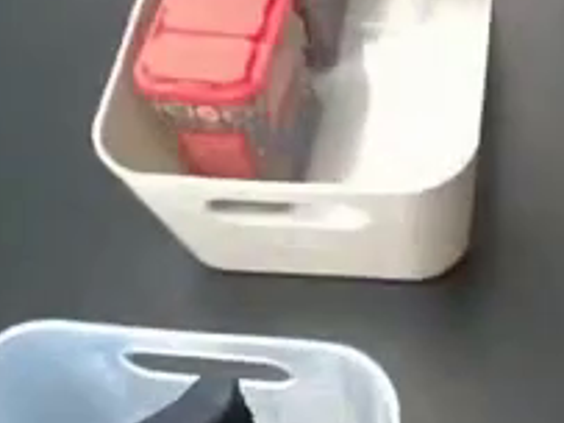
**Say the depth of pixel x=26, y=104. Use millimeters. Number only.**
479

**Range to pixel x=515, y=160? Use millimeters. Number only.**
401

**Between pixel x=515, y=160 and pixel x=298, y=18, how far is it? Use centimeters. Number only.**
11.4

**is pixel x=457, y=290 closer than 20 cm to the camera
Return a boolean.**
false

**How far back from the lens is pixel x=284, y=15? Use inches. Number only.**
13.9

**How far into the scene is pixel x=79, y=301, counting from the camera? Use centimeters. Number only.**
40.9

